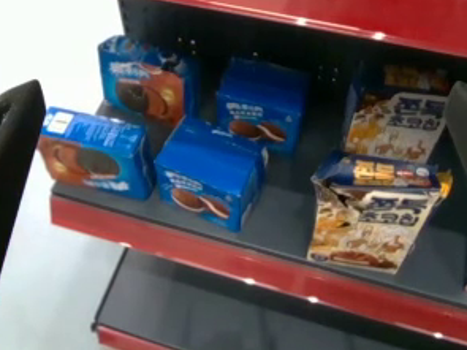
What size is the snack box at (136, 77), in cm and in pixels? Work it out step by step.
Physical span ≈ 14.1 cm
Edges: (101, 66), (197, 96)
Span in the image = √((197 − 101)² + (96 − 66)²) = 101 px
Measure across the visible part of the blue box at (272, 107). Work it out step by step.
Physical span ≈ 10.8 cm
Edges: (219, 94), (302, 115)
Span in the image = √((302 − 219)² + (115 − 94)²) = 86 px
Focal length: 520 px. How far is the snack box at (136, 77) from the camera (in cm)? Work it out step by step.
Depth = focal length × physical span ÷ span in the image = 520 × 14.1 ÷ 101 = 72.6 cm
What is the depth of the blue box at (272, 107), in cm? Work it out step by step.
Depth = focal length × physical span ÷ span in the image = 520 × 10.8 ÷ 86 = 65.3 cm
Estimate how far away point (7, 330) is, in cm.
112.4
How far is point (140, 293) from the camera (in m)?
1.003
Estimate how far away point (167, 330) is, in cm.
96.2
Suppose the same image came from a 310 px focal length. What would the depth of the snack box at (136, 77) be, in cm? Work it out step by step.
Depth = focal length × physical span ÷ span in the image = 310 × 14.1 ÷ 101 = 43.3 cm
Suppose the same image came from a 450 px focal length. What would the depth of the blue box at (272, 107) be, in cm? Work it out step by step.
Depth = focal length × physical span ÷ span in the image = 450 × 10.8 ÷ 86 = 56.5 cm
